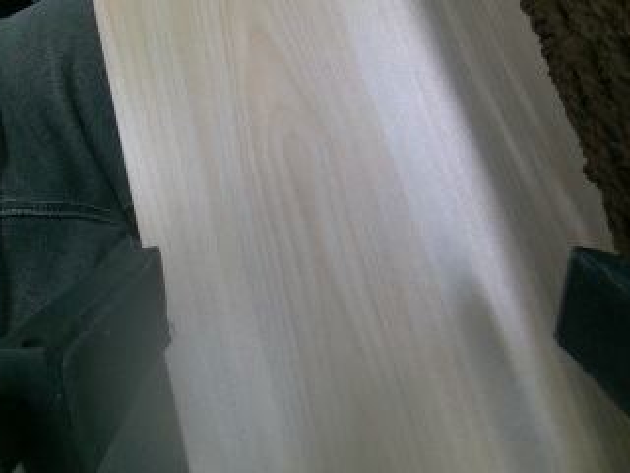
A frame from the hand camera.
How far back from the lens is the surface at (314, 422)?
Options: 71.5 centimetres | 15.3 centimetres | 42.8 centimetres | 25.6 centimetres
15.3 centimetres
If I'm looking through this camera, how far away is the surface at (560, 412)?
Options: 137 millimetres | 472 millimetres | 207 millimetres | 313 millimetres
137 millimetres
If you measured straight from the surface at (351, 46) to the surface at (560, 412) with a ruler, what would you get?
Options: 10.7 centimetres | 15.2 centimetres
15.2 centimetres
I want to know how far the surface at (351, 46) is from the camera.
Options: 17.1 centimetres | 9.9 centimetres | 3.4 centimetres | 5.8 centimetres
17.1 centimetres
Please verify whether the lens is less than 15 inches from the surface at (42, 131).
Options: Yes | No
Yes
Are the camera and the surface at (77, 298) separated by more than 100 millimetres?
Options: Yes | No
No
